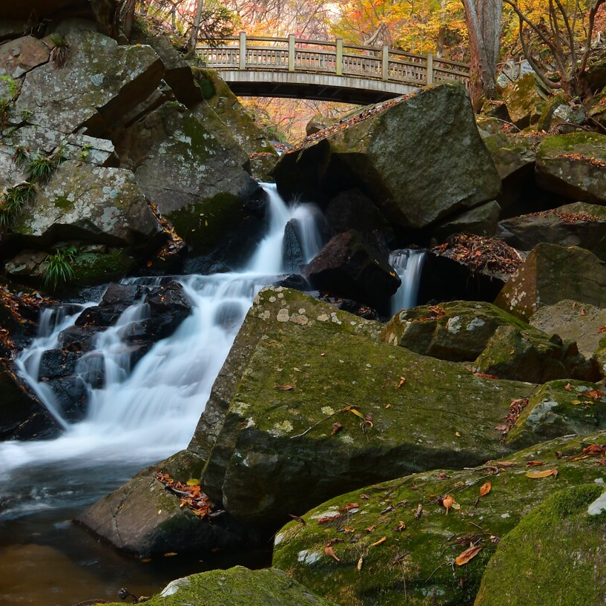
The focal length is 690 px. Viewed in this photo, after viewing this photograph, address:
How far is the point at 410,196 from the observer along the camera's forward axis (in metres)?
10.6

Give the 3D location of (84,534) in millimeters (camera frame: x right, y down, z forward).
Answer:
(-1561, 1649, 5039)

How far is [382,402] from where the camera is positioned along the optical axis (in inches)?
167

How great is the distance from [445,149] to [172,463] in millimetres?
7090

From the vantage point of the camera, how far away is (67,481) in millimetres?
6214

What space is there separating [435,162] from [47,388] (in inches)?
249

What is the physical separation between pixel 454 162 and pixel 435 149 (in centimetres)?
39

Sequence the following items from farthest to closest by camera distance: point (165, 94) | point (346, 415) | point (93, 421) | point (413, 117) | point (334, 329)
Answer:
point (165, 94) → point (413, 117) → point (93, 421) → point (334, 329) → point (346, 415)

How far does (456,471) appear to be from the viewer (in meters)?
3.29

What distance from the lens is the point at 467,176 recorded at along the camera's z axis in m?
10.6

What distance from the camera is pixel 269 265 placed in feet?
38.0

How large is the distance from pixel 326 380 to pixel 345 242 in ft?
18.1

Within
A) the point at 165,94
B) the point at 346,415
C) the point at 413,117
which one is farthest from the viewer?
the point at 165,94

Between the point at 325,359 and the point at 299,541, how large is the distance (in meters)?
1.70

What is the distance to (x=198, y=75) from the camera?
49.7 feet

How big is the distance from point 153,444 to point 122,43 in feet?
26.3

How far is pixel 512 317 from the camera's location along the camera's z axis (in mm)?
6095

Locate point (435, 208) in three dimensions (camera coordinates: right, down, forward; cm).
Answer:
(205, -147, 1067)

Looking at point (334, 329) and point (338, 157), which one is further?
point (338, 157)

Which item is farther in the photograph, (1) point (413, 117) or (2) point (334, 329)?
(1) point (413, 117)

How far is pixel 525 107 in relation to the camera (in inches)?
581

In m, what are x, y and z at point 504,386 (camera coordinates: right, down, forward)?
(1.33, 0.55, 4.57)

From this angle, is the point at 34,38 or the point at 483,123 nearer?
the point at 34,38
